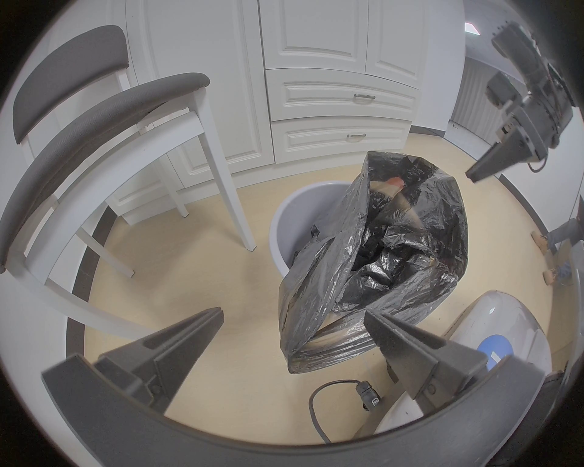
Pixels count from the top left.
1. Camera distance of the spot at (x=412, y=113)?
roughly 22.9 inches
2. Depth estimate for the spot at (x=234, y=344), please.
roughly 12.4 inches
3. Depth-wise, how much farther is the spot at (x=272, y=162) than the spot at (x=303, y=220)?
roughly 14.0 inches
4. Which is farther from the spot the photo was taken from, the spot at (x=260, y=143) or the spot at (x=197, y=135)?
the spot at (x=260, y=143)
5. Depth estimate for the spot at (x=265, y=161), please.
roughly 24.5 inches
